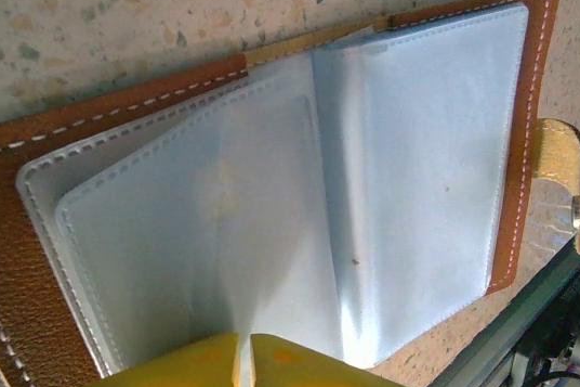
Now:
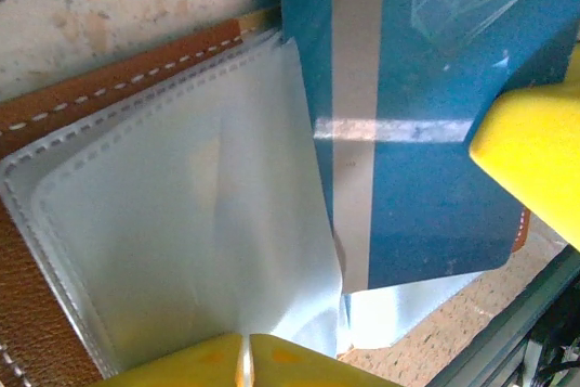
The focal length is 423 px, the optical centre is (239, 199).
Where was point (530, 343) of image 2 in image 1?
[517, 355]
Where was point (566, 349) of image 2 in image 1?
[553, 361]
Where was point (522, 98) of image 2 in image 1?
moved
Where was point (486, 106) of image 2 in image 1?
moved
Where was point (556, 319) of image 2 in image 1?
[543, 331]
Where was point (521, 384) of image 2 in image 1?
out of view
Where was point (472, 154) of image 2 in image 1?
moved
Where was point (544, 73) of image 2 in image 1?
moved
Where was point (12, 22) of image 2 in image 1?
out of view
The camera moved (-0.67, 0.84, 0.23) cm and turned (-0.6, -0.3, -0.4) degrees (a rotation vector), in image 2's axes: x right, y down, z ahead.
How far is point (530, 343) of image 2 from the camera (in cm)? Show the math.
In image 1: (517, 355)
Lens distortion: small
Corrected for the turn = (517, 355) rotated by (0.6, 0.3, 0.4) degrees = (518, 352)
Parallax in x = 518 − 530 = -12 px
Pixels from centre = 518 − 239 = 279 px
Depth = (focal length × move right − pixels from centre × move ahead) ÷ parallax = (423 × (-0.67) − 279 × 0.23) ÷ (-12) = (-283.41 − 64.17) ÷ (-12) = -347.58 ÷ (-12) = 29.0 cm
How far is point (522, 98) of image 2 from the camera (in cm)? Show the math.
In image 1: it moved, so can't triangulate
Estimated depth ≈ 7.9 cm
